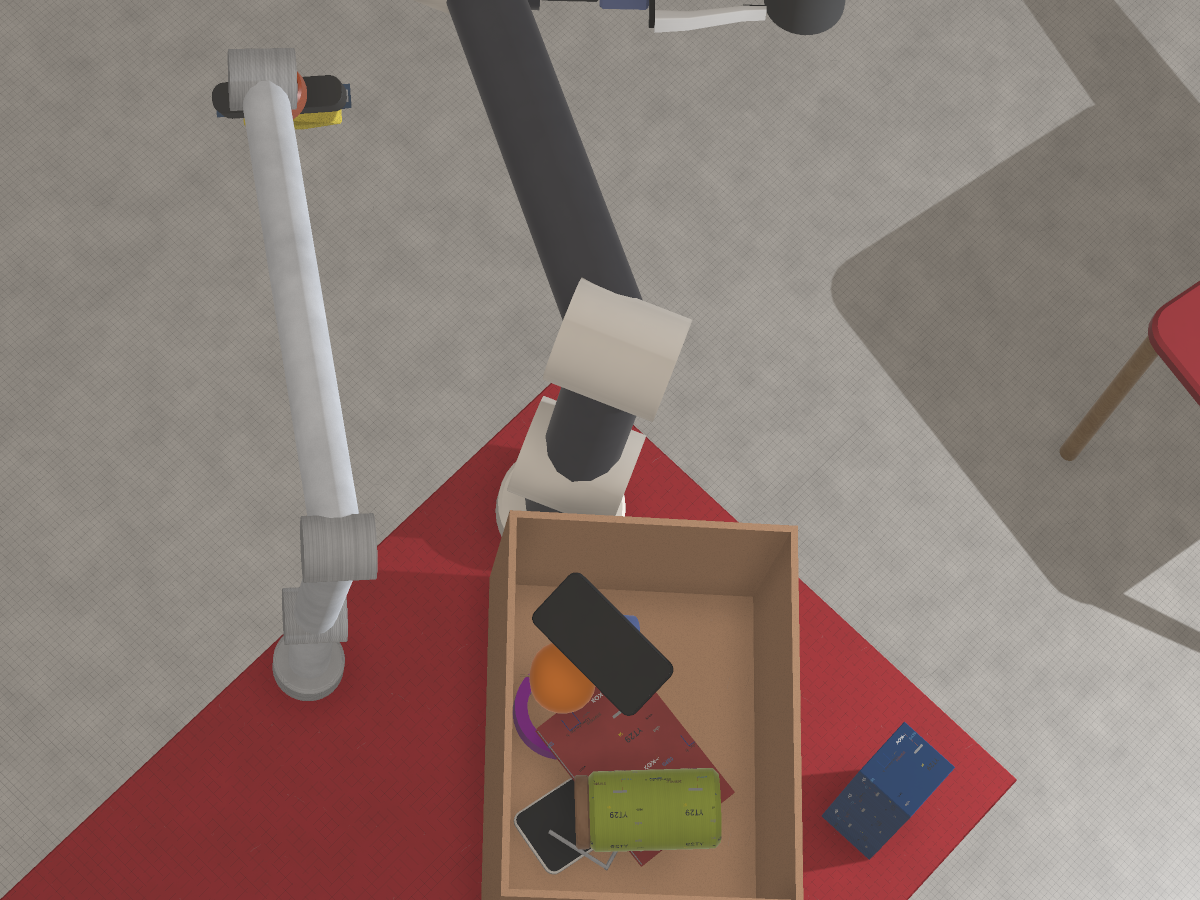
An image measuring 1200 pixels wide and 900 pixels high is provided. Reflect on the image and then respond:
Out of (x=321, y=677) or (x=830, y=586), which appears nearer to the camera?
(x=321, y=677)

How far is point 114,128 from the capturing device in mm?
4235

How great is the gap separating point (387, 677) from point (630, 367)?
524mm

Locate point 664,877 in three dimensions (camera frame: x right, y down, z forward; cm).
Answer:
(6.8, 45.4, 305.4)

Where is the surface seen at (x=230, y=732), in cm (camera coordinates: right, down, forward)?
(-39.2, 30.0, 305.2)

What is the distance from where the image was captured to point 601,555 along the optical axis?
3055mm

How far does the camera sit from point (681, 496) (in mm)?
3215

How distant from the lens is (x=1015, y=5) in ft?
14.805

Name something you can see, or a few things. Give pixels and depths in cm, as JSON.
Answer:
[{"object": "box", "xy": [887, 790], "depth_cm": 292.1}, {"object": "jar", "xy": [648, 810], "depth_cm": 295.0}]

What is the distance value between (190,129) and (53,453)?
1.791 ft

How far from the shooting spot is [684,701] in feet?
10.260

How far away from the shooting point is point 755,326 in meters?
4.256

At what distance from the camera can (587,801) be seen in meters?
2.956

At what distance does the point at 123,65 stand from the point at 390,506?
31.24 inches

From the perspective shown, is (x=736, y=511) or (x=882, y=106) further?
(x=882, y=106)

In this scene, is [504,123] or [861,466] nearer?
[504,123]

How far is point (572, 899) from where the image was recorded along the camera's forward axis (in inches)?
110.83

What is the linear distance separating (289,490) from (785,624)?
1265mm
